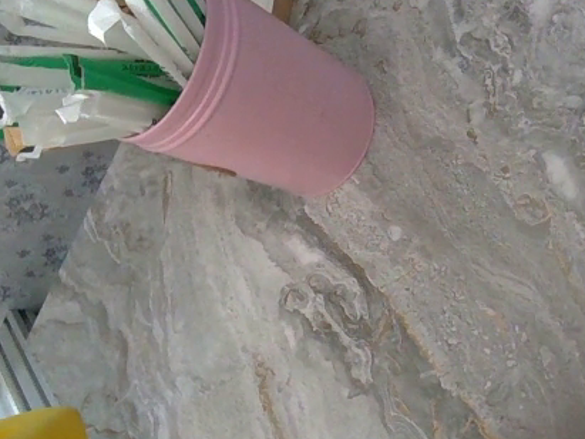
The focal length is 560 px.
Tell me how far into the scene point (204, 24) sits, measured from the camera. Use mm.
293 mm
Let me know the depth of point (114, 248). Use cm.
59.9 cm
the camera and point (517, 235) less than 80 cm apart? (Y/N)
Y
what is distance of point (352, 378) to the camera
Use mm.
379 mm
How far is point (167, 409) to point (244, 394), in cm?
9.6 cm
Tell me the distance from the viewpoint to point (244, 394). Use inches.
17.5 in
